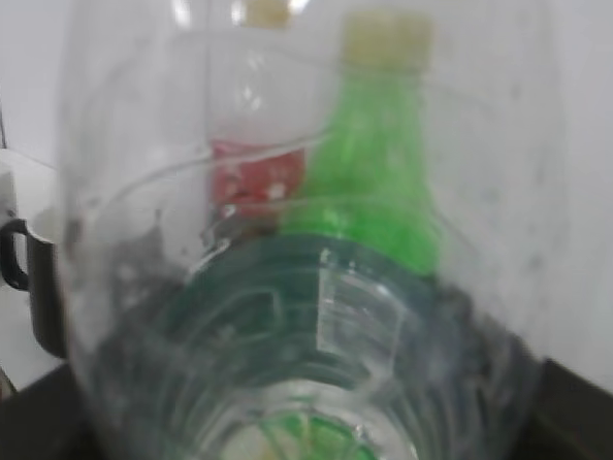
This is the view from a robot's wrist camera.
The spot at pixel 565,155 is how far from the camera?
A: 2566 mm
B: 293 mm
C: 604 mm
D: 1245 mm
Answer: B
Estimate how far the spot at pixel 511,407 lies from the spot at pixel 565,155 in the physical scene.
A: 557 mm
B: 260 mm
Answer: B
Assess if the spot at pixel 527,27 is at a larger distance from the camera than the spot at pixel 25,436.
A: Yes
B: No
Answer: A
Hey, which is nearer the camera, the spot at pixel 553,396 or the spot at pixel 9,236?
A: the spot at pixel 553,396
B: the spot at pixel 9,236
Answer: A
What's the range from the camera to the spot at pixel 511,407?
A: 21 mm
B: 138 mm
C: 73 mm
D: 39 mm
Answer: C
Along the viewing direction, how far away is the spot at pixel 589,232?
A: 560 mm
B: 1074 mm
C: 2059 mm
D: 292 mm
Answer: D
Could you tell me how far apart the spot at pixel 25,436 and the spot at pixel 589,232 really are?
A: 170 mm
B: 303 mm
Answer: B
